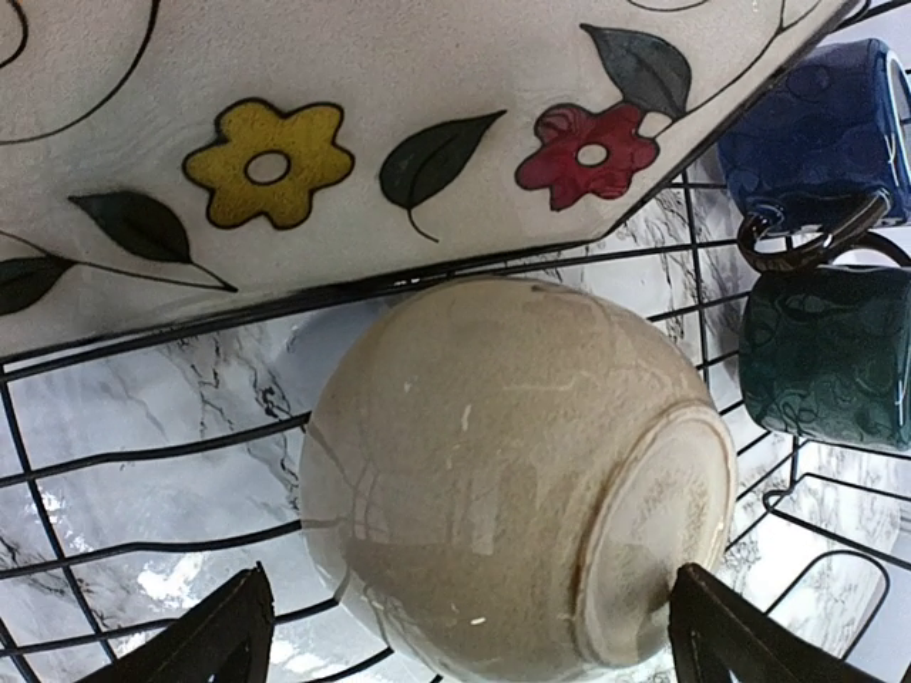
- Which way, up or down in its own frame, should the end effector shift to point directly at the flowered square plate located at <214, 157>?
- up
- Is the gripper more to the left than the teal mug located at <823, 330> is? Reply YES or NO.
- YES
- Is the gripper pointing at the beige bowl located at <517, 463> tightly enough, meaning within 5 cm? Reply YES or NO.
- YES
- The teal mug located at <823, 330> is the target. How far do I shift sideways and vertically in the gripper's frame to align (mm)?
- 150 mm right; 27 mm up
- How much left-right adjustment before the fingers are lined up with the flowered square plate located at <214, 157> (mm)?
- 47 mm left
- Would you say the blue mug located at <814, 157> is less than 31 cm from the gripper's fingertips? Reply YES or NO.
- YES
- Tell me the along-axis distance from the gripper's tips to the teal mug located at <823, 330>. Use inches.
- 3.6 in
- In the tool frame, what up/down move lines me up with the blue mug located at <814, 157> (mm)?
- 97 mm up
